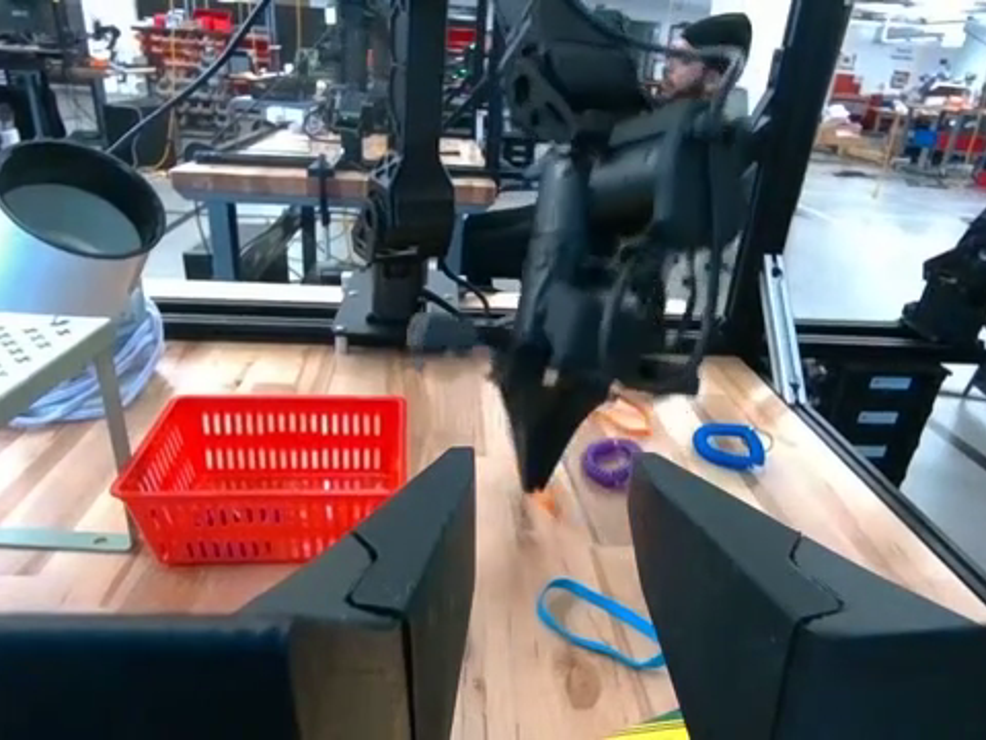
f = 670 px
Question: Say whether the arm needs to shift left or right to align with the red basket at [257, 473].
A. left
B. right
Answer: A. left

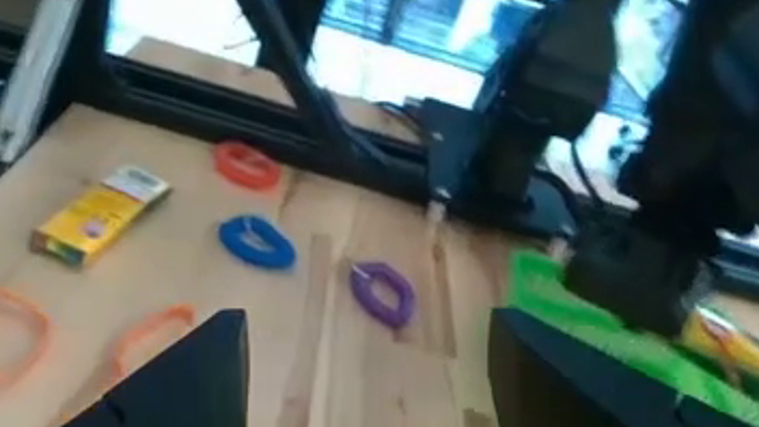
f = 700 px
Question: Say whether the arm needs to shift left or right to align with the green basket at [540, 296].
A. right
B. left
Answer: A. right

